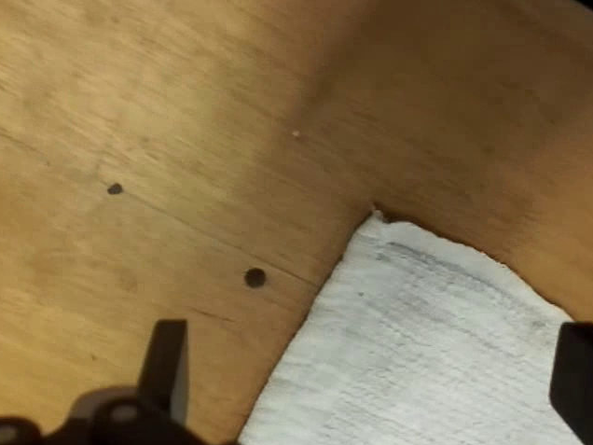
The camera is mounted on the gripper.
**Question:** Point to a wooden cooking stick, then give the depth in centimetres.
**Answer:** no wooden cooking stick in view

**Question:** Estimate the camera's range to the spot at 178,42. (in centimetres) Digits only.
**Answer:** 26.8

**Question:** Quick one: depth of the cloth @ 437,377? (in centimetres) Digits only.
**Answer:** 31.5

